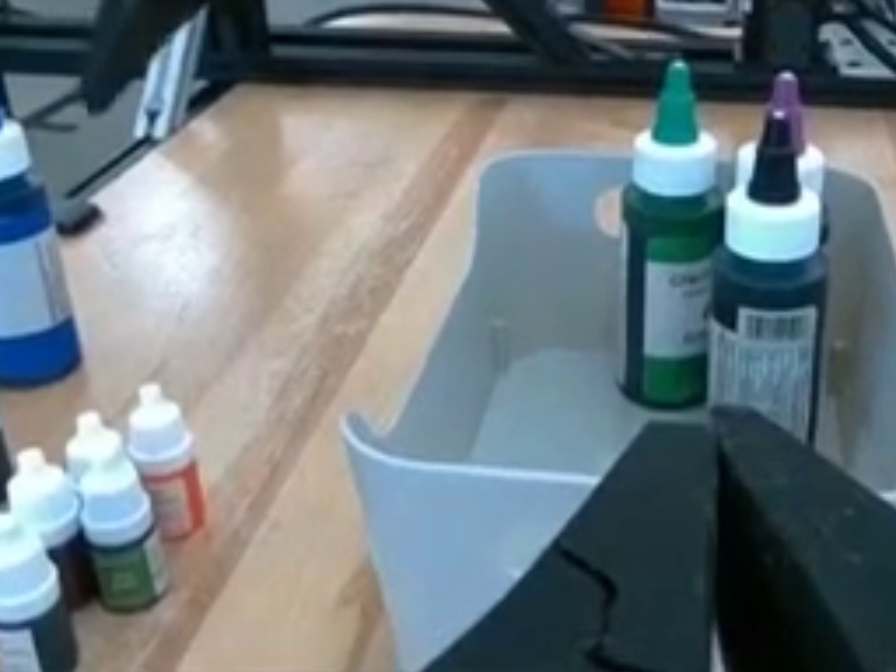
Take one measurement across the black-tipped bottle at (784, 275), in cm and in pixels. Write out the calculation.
Physical size ≈ 3.2 cm
Endpoints: (714, 269), (826, 279)
Size in the image = sqrt((826 - 714)^2 + (279 - 269)^2) = 112 px
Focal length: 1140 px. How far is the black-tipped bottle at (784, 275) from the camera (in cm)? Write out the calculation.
Distance from the camera = focal length * physical size / size in the image = 1140 * 3.2 / 112 = 32.6 cm
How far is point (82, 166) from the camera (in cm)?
61.8
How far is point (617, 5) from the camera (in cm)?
261.4
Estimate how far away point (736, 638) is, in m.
0.089
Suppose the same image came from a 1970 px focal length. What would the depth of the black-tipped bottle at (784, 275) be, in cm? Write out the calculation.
Distance from the camera = focal length * physical size / size in the image = 1970 * 3.2 / 112 = 56.3 cm
